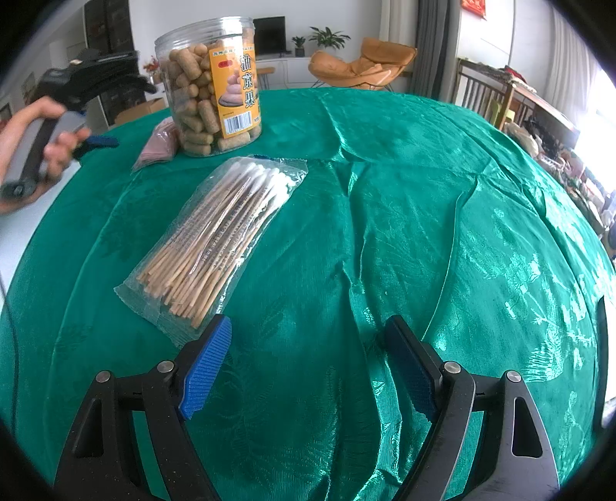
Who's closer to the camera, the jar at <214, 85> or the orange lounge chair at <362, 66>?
The jar
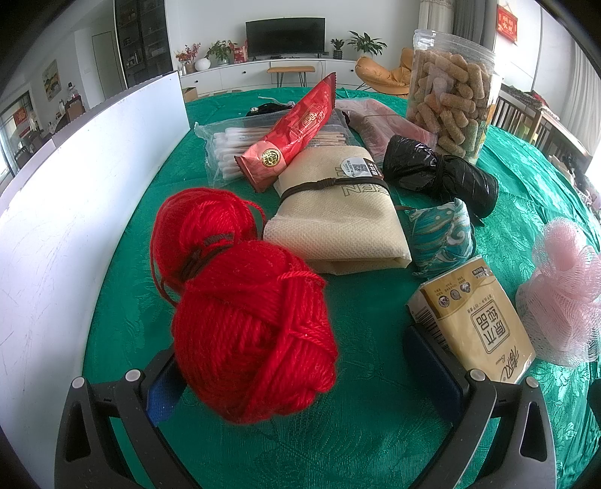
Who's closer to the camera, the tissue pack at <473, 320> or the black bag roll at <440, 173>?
The tissue pack
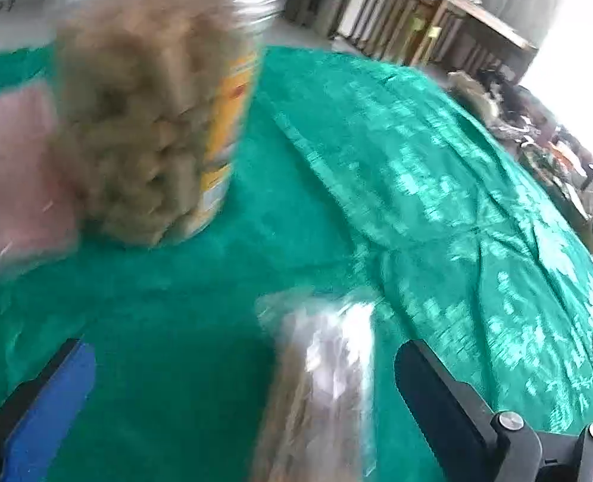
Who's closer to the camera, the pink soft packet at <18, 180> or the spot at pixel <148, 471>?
The spot at pixel <148, 471>
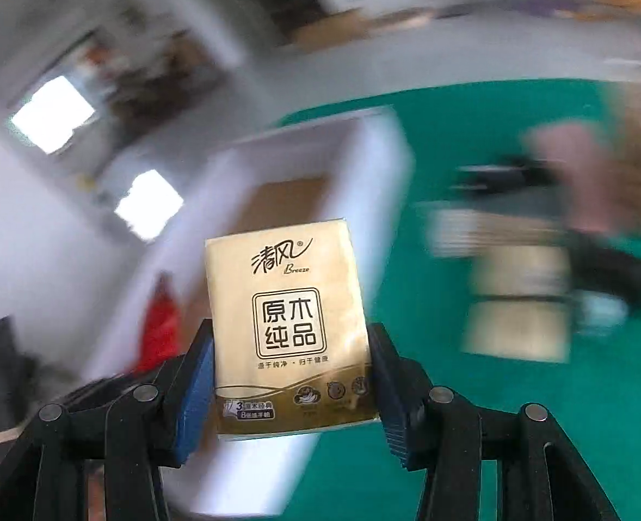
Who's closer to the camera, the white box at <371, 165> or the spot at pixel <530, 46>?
The white box at <371, 165>
